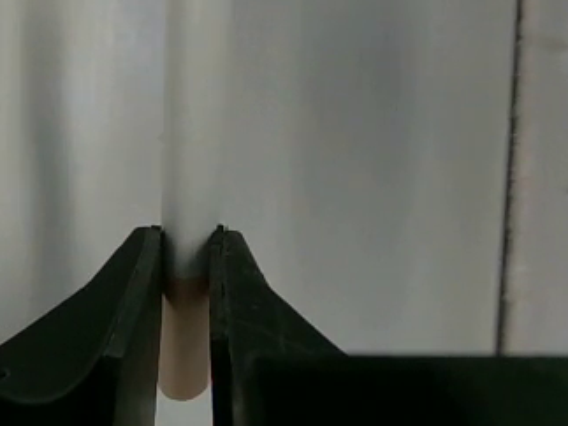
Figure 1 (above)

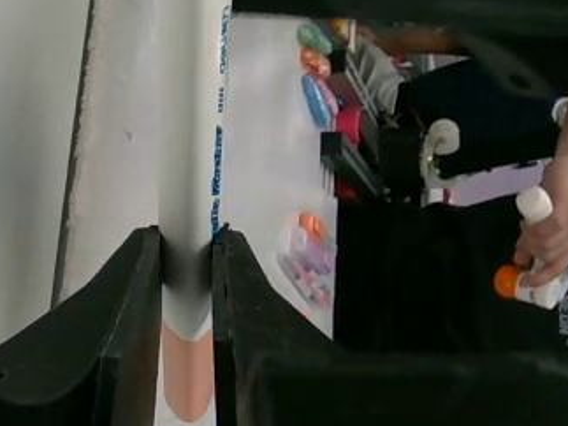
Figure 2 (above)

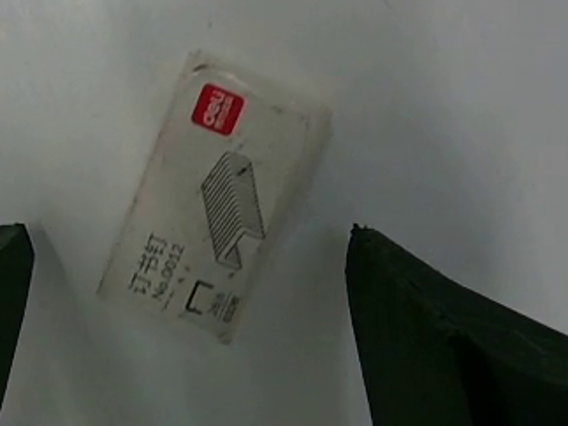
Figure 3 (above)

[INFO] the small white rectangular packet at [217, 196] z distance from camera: 13.7 centimeters.
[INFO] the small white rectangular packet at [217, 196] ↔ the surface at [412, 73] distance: 5.0 centimeters.
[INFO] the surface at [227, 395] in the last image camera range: 16.7 centimeters.
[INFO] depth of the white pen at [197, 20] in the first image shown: 12.5 centimeters.
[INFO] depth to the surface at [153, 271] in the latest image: 14.0 centimeters.
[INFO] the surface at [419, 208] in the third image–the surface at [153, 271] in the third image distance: 6.1 centimeters.
